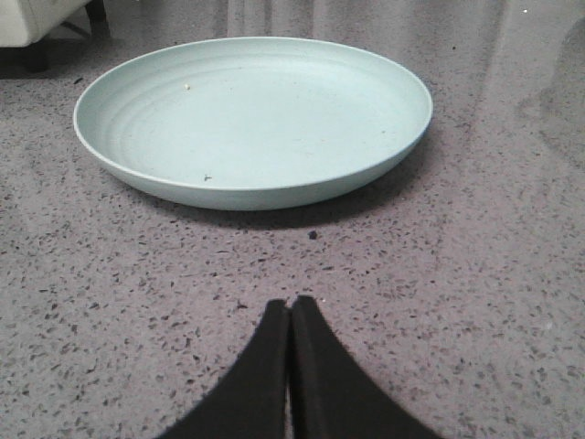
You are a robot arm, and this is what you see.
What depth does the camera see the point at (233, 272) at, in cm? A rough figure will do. It's about 19 cm away.
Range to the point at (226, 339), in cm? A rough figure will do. 16 cm from the camera.
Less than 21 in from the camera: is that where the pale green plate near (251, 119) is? yes
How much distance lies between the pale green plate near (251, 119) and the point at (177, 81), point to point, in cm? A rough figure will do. My estimate is 7 cm.
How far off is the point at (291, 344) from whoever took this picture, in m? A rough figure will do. It's 0.09 m away.
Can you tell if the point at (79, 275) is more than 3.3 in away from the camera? yes
